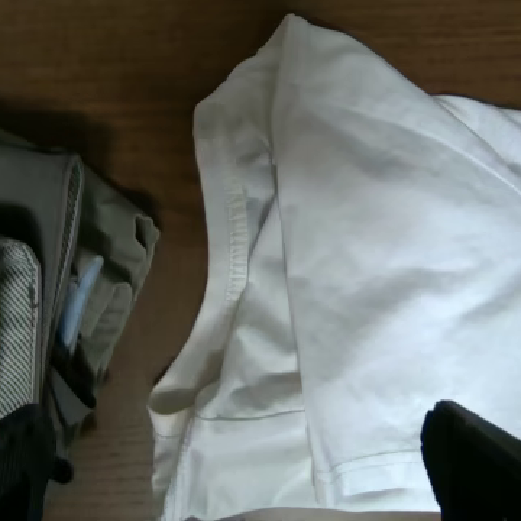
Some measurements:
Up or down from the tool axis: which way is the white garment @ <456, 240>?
Down
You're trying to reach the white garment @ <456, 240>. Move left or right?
Right
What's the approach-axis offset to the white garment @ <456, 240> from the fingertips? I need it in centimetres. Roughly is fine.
16 cm
